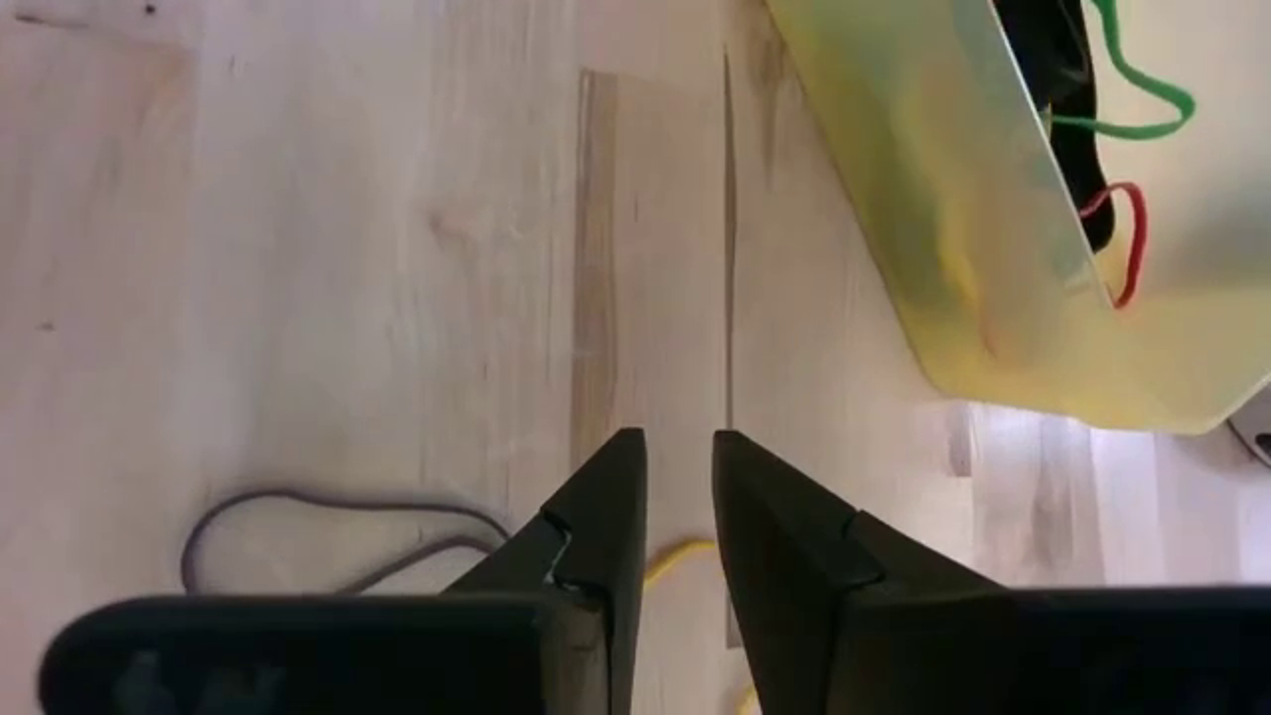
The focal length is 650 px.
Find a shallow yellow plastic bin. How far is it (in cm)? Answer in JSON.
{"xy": [1025, 340], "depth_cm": 15.9}
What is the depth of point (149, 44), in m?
0.140
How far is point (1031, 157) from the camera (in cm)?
13.8
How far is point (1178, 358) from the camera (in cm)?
17.7
